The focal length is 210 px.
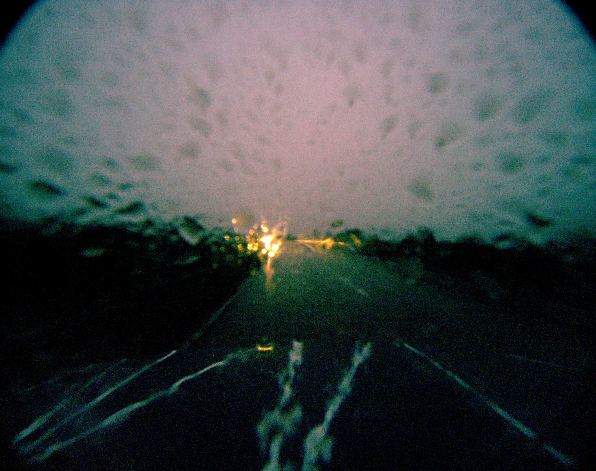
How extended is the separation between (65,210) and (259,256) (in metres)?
38.2

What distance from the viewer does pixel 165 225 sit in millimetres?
50509

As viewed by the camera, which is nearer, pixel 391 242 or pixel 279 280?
pixel 279 280

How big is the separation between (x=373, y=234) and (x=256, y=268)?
199 feet

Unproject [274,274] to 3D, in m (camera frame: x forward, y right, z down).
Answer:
(9.11, -1.09, 1.61)

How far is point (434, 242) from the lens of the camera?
77.3 meters

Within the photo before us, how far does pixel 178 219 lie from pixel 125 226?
1391 cm

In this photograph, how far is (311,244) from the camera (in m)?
38.4

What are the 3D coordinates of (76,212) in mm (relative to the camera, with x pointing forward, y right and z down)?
(34856, -37051, -4258)

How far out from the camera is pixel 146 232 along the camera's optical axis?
3952cm

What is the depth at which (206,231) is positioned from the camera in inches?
2070

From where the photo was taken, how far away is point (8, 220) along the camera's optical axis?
84.9ft

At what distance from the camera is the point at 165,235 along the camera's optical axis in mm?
49507

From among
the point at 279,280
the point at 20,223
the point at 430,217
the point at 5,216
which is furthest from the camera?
the point at 20,223

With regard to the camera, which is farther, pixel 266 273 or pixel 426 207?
pixel 266 273

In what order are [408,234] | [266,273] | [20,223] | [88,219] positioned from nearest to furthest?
[266,273], [20,223], [88,219], [408,234]

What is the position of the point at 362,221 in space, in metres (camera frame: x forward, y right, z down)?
(2.92, 0.89, -0.23)

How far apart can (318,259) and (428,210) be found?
1164 cm

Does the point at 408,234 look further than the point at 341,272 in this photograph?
Yes

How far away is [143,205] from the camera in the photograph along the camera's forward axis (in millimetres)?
40361

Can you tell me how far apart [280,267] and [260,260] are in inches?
166

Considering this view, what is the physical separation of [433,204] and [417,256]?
844 centimetres

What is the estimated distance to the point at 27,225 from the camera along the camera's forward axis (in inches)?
1117
